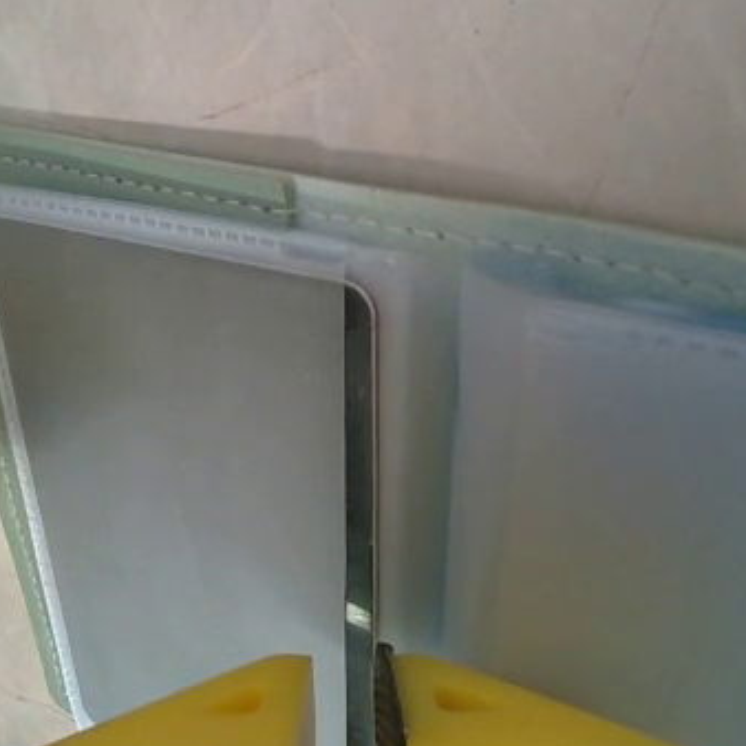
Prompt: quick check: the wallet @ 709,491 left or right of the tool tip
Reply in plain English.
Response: Relative to the gripper, the wallet @ 709,491 is on the right.

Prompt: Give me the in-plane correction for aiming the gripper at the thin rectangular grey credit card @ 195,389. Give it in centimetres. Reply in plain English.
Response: The alignment correction needed for the thin rectangular grey credit card @ 195,389 in the gripper's own frame is 1.7cm left and 2.8cm up.

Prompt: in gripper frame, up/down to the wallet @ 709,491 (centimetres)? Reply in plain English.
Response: To line the gripper up with the wallet @ 709,491 in its own frame, it must move 3.4cm up.

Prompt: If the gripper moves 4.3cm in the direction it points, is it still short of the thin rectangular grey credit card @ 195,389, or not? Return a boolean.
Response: False

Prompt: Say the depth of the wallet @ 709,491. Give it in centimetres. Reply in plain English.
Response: From the viewpoint of this photo, the wallet @ 709,491 is 6.7cm away.

